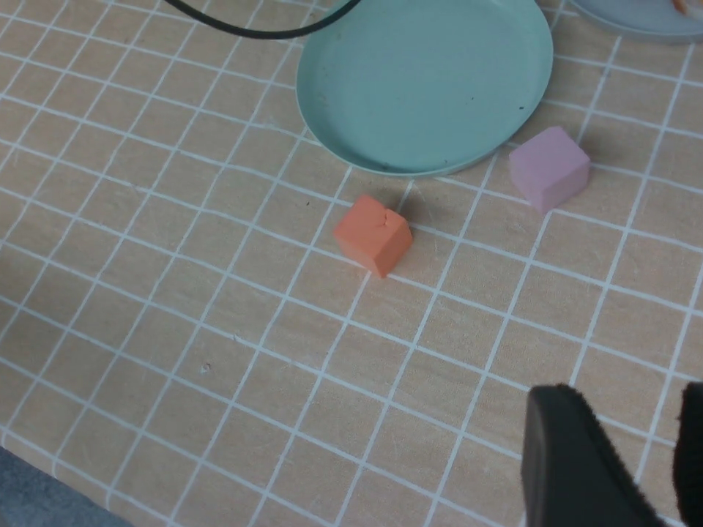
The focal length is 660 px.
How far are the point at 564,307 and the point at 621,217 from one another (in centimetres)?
7.2

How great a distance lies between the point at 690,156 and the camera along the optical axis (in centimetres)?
43.3

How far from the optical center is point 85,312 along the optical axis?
1.647ft

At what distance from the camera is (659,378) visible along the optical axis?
0.381 m

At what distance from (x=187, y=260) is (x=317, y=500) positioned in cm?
20.2

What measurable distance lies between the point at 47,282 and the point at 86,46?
9.32 inches

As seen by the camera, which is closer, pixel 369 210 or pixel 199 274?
pixel 369 210

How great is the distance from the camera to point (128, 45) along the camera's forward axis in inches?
24.00

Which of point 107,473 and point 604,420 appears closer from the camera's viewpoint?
point 604,420

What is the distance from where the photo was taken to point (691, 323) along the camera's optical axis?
0.389 metres

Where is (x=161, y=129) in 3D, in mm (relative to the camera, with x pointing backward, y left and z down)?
(-557, 158, -111)

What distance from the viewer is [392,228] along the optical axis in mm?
426

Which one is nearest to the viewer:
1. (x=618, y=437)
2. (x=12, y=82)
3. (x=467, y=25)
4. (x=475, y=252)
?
(x=618, y=437)

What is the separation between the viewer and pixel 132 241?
518mm

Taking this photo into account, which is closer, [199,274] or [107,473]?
[107,473]

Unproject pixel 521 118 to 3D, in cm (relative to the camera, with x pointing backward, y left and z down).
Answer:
(-46.5, -11.8, -10.1)

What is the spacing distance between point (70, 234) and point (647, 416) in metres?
0.437

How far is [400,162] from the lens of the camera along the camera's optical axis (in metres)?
0.482

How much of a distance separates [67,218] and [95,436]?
0.185 meters

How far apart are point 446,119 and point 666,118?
0.148 meters

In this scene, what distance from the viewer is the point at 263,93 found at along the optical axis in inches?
21.54

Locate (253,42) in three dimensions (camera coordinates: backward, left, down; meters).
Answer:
(-0.574, 0.084, -0.189)

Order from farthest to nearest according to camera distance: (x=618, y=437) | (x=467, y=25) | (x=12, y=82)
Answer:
(x=12, y=82) → (x=467, y=25) → (x=618, y=437)
